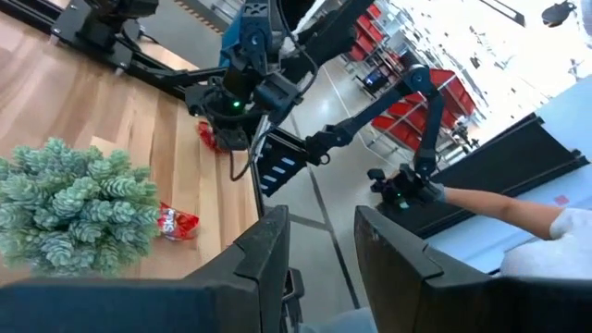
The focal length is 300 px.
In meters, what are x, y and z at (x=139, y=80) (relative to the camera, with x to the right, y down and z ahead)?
(-0.331, -0.184, 0.621)

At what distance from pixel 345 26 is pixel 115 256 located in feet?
1.906

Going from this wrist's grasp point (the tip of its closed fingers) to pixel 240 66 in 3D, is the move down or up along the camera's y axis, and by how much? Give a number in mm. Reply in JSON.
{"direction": "up", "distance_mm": 192}

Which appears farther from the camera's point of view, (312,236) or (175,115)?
(312,236)

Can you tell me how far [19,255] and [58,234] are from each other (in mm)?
32

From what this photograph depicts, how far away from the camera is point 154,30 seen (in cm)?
245.3

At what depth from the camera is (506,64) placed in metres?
3.930

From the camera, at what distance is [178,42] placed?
8.512 feet

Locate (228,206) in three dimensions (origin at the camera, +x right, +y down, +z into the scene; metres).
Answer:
(-0.134, 0.072, 0.576)

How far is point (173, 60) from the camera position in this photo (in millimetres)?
750

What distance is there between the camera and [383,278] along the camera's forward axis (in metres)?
0.079

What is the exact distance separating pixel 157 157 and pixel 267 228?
508 millimetres

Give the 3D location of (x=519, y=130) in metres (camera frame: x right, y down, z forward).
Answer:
(2.148, -0.370, 2.875)

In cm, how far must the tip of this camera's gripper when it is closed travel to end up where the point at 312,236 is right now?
221.1

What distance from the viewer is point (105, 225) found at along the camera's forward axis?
276 mm

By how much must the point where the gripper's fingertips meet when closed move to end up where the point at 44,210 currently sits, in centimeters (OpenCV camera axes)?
(-22.5, 1.6, 14.2)

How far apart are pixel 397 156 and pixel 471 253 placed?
2359 millimetres

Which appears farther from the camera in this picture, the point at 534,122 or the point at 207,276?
the point at 534,122

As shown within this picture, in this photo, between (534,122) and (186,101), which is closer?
(186,101)

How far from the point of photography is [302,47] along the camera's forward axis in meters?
0.657

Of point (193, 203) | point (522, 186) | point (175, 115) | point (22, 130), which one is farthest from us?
point (522, 186)

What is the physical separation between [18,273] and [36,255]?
0.281 ft

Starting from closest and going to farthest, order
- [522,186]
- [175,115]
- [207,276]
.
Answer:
[207,276] < [175,115] < [522,186]

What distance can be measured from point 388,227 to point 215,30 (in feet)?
12.342

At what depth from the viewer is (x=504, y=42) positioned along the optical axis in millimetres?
3980

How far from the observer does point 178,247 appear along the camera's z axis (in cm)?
44.9

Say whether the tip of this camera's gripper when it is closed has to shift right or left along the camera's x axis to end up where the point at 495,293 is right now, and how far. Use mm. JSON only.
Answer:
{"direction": "right", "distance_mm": 18}
